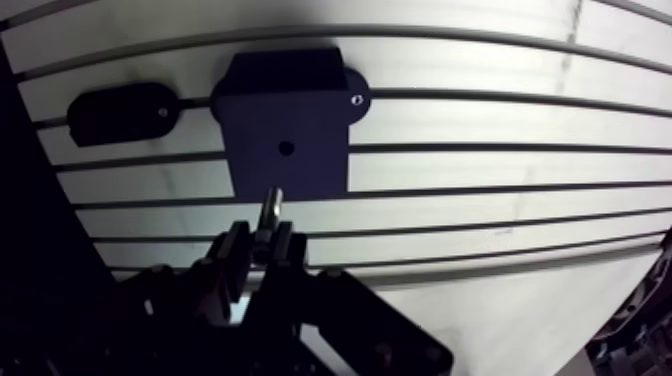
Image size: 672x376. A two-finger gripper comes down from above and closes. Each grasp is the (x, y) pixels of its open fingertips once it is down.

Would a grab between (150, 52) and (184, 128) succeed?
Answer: No

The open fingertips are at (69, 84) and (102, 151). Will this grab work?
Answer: Yes

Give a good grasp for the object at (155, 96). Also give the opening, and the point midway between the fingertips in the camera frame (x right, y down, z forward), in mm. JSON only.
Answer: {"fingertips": [[107, 73], [135, 150]], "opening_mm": 73, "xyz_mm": [-169, -68, 269]}

